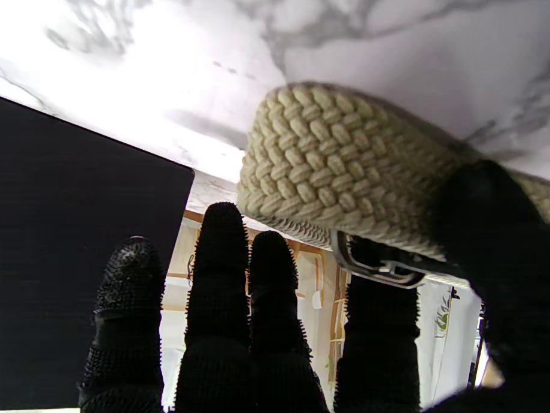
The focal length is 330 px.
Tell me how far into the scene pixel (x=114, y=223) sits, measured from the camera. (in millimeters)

182 millimeters

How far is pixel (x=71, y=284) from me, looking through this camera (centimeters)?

17.2 centimeters

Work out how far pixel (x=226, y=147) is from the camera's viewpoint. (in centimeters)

14.6 centimeters

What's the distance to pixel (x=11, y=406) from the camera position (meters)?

0.158 meters

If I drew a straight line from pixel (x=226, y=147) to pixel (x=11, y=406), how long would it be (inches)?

6.5 inches

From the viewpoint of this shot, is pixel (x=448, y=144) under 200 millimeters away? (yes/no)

yes

